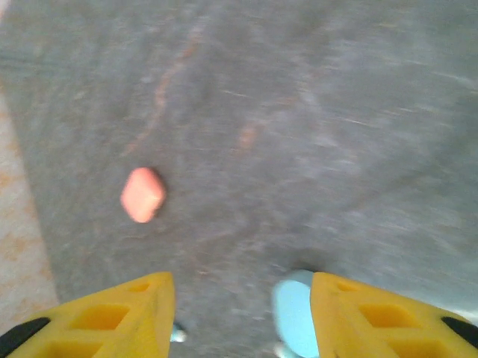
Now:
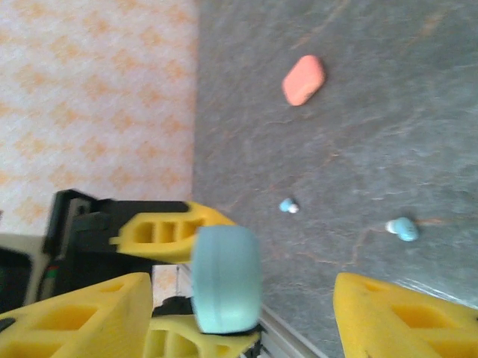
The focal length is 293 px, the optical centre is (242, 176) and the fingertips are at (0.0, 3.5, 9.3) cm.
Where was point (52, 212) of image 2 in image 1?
out of view
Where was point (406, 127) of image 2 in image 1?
[260, 242]
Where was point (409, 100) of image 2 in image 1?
[253, 214]
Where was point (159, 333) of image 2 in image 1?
out of view
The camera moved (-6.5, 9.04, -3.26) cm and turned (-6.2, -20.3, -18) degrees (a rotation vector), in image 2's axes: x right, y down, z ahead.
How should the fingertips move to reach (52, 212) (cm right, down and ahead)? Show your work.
In image 1: out of view, so can't triangulate
Estimated depth ≈ 15.1 cm
Right of the camera = (x - centre x) × depth / focal length = (52 - 242) × 15.1 / 293 = -9.8 cm
Down from the camera = (y - centre y) × depth / focal length = (212 - 176) × 15.1 / 293 = 1.9 cm
Offset = (right, down, depth) - fingertips = (-9.8, 1.9, 15.1) - (0.0, 3.5, 9.3) = (-9.8, -1.6, 5.8) cm
Is that point where the fingertips would close? no
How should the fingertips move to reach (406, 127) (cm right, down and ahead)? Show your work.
In image 1: (260, 242)
Lens distortion: small
Without the rotation = (260, 242) rotated by (6.2, 20.3, 18) degrees = (350, 233)
Parallax in y = 233 - 127 = 106 px
Pixels from centre = 233 - 176 = 57 px
Depth = (focal length × move down - pixels from centre × move ahead) / parallax = (293 × 9.04 - 57 × (-3.26)) / 106 = (2648.72 - (-185.82)) / 106 = 2834.54 / 106 = 26.7 cm
Right of the camera ≈ 15.1 cm
Down from the camera ≈ -4.5 cm
Offset = (right, down, depth) - fingertips = (15.1, -4.5, 26.7) - (0.0, 3.5, 9.3) = (15.1, -8.0, 17.4) cm
Is that point where the fingertips would close? no
